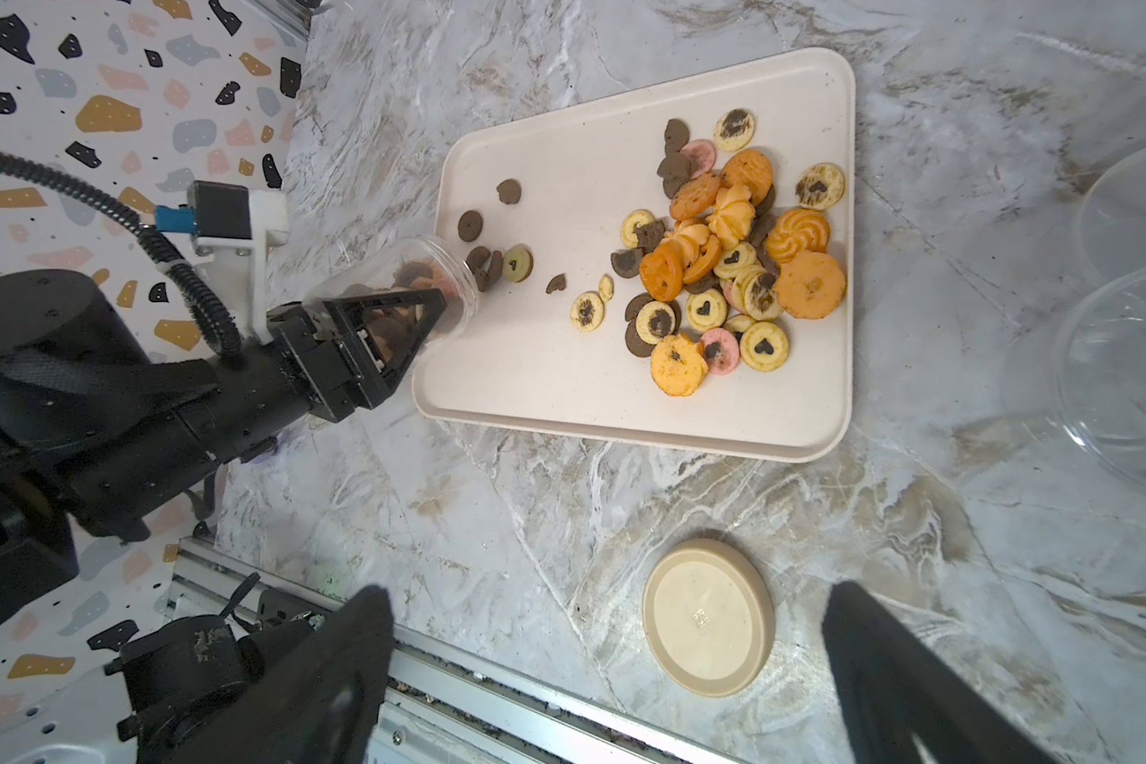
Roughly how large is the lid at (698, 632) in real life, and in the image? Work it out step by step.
Actual size: about 8.7 cm
Edge pixels: (671, 677), (746, 557)
Size in pixels = sqrt((746 - 671)^2 + (677 - 557)^2) = 142 px
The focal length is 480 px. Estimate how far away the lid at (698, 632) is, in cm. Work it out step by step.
Distance from the camera = focal length * actual size / size in pixels = 480 * 8.7 / 142 = 29.4 cm
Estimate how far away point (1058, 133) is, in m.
0.27
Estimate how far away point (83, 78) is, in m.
0.56
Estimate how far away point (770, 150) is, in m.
0.35
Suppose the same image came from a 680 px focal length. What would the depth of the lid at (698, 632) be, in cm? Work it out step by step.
Distance from the camera = focal length * actual size / size in pixels = 680 * 8.7 / 142 = 41.7 cm
